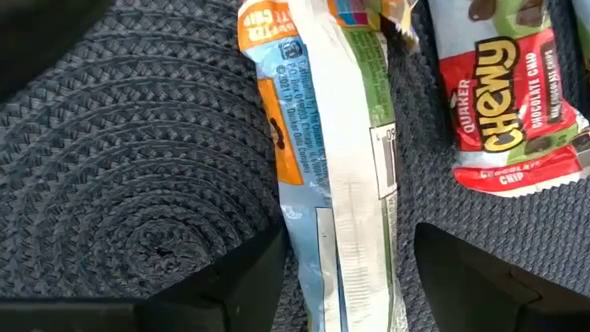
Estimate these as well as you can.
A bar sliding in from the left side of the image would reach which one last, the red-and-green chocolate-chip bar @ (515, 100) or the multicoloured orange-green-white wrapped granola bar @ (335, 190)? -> The red-and-green chocolate-chip bar.
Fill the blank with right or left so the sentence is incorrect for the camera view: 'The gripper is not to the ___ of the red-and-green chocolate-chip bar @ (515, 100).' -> Left.
